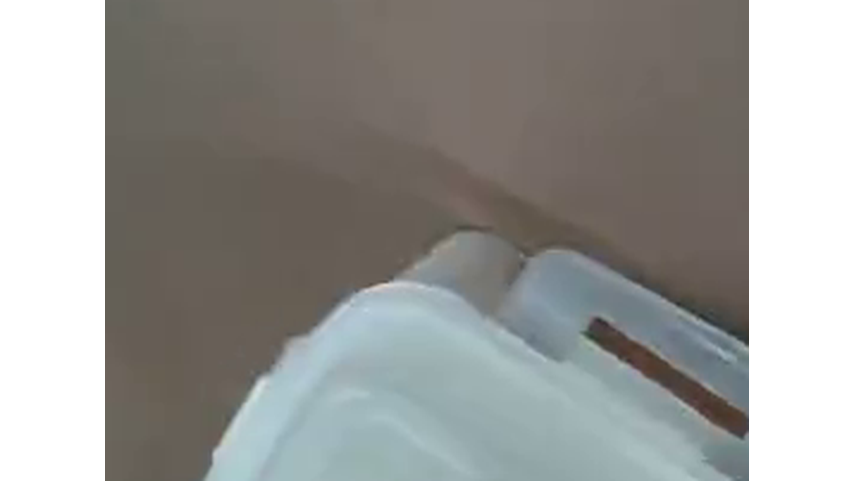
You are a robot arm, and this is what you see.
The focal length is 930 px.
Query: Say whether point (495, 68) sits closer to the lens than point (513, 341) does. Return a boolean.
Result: False
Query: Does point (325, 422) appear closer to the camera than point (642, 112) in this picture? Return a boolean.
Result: True
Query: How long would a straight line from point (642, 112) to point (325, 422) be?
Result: Roughly 6.0 inches.
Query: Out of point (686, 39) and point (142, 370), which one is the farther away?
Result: Point (142, 370).
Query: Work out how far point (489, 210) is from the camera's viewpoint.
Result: Roughly 11.3 inches.
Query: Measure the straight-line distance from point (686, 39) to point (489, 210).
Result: Roughly 3.0 inches.
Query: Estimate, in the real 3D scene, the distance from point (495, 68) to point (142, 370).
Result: Roughly 6.1 inches.
